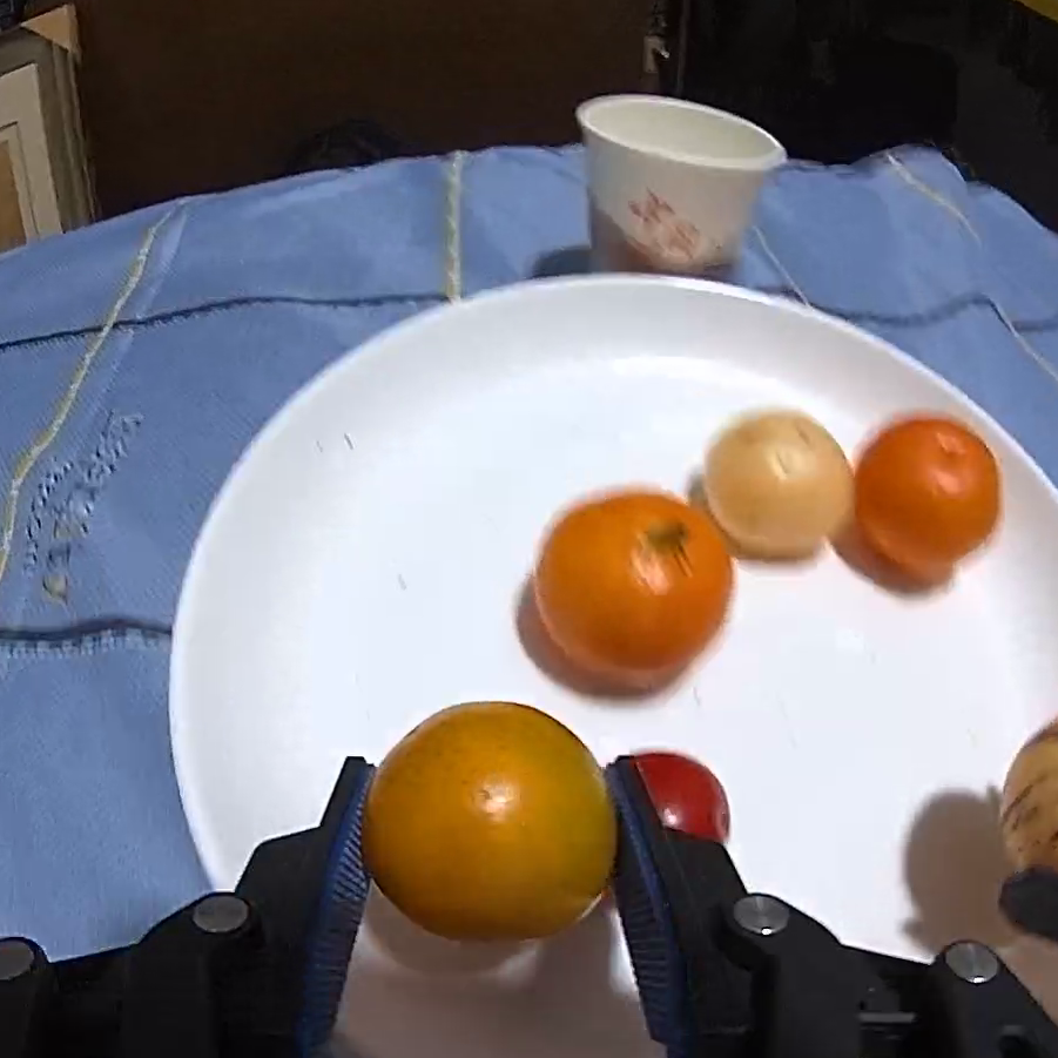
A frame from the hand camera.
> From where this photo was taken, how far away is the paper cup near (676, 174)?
197 millimetres
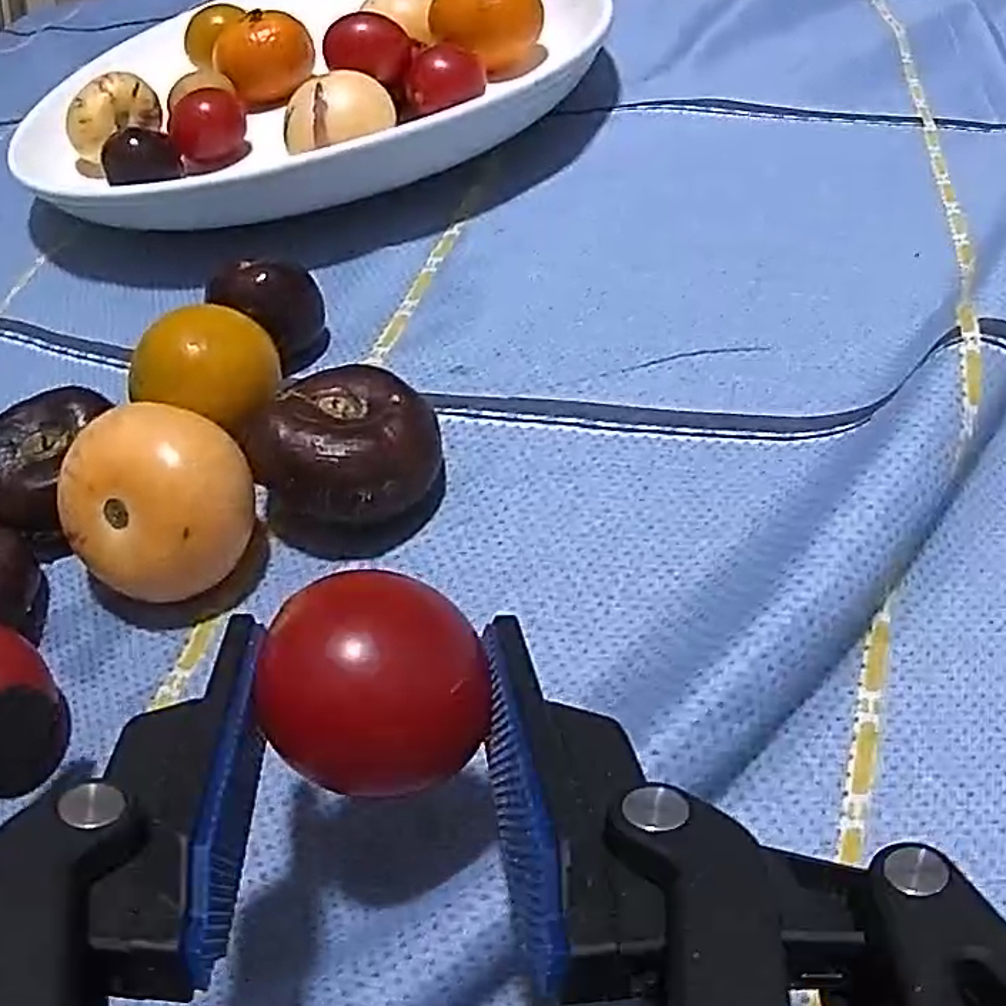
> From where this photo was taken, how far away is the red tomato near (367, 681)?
101 millimetres
